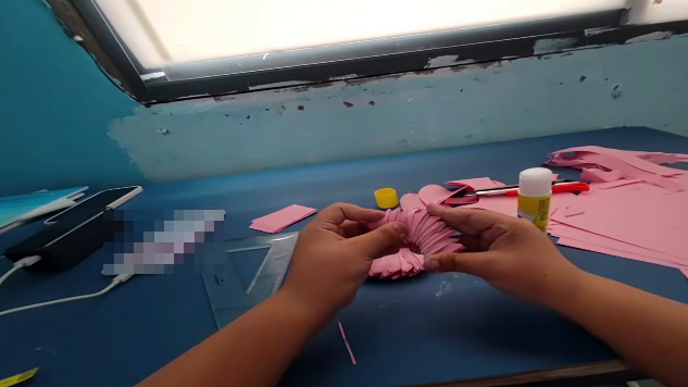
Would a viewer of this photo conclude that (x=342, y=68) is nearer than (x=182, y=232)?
No

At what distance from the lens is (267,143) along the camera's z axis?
2.690 feet

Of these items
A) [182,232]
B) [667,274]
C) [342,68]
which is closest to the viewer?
[667,274]

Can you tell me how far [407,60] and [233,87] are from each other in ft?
1.168

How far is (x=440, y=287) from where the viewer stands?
29.8 centimetres

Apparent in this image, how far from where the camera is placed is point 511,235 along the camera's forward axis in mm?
224

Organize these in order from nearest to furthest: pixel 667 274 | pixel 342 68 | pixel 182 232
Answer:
pixel 667 274 < pixel 182 232 < pixel 342 68

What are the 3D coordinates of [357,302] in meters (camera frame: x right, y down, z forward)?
(0.013, 0.131, 0.304)

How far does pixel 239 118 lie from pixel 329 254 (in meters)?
0.634

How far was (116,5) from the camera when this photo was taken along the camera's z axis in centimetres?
67.5

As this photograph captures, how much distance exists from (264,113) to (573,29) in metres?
0.655

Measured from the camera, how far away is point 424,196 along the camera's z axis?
0.476m

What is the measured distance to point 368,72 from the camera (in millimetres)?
703

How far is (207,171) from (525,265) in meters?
0.817

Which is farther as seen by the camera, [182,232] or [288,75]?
[288,75]

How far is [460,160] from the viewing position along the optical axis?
732 mm

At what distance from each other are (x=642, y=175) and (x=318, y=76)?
0.616 m

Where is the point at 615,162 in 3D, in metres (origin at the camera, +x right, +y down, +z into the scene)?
(0.403, -0.062, 0.444)

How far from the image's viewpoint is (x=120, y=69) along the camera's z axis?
2.495 feet

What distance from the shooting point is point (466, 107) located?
2.355 feet

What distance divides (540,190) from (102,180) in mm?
982

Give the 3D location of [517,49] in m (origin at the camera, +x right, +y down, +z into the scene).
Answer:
(0.342, -0.378, 0.639)
